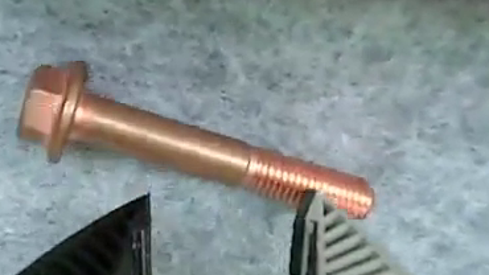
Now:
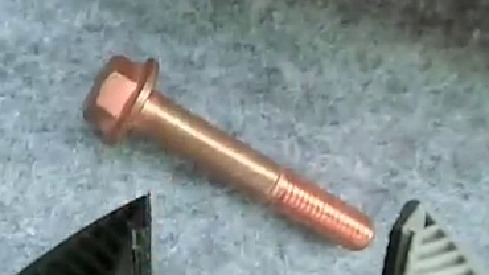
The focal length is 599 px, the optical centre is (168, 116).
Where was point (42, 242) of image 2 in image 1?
[23, 239]
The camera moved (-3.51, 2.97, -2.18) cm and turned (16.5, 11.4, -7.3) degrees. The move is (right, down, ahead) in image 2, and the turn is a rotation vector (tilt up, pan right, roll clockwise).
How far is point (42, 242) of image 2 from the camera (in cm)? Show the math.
Same point in image 1: (23, 239)
Lens distortion: small
With the camera's turn undone = (23, 239) rotated by (-16.5, -11.4, 7.3) degrees = (-167, 422)
Parallax in x = -167 - 42 = -209 px
Pixels from centre = -167 - 168 = -335 px
Depth = (focal length * move right - pixels from centre * move ahead) / parallax = (599 * (-3.51) - (-335) * (-2.18)) / (-209) = (-2102.49 - 730.3) / (-209) = -2832.79 / (-209) = 13.6 cm
